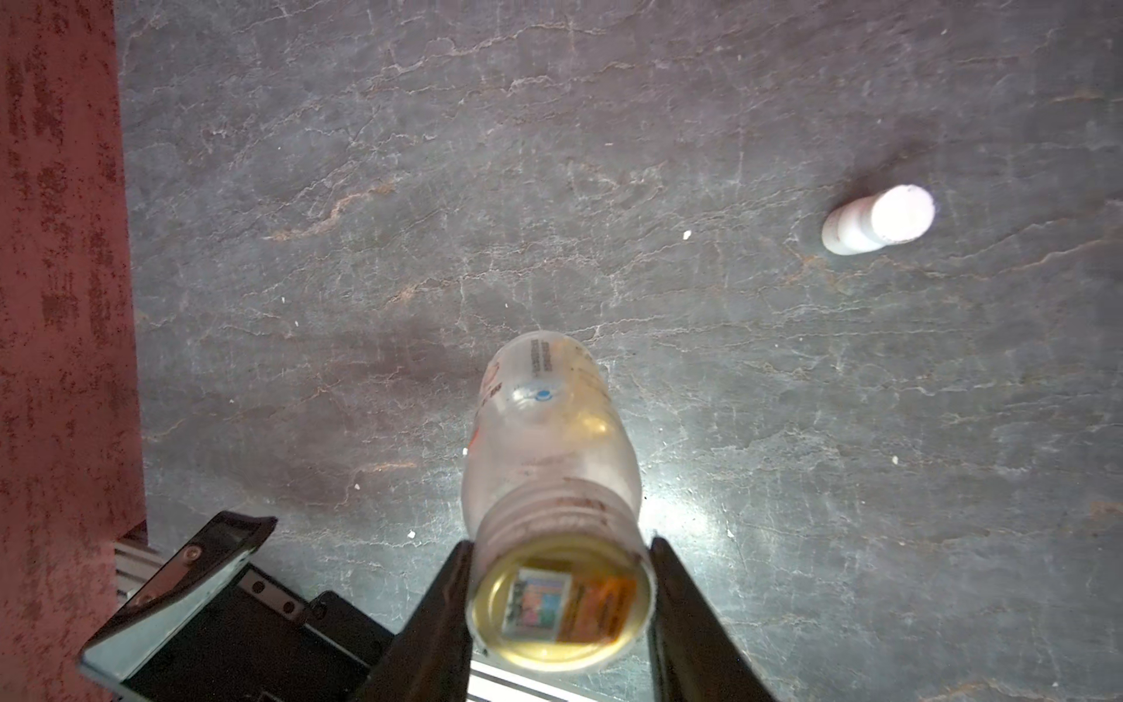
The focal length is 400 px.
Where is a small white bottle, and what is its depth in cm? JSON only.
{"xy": [891, 217], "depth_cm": 23.4}
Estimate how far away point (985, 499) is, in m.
0.30
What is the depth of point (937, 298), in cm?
29.3
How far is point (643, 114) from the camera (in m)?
0.33
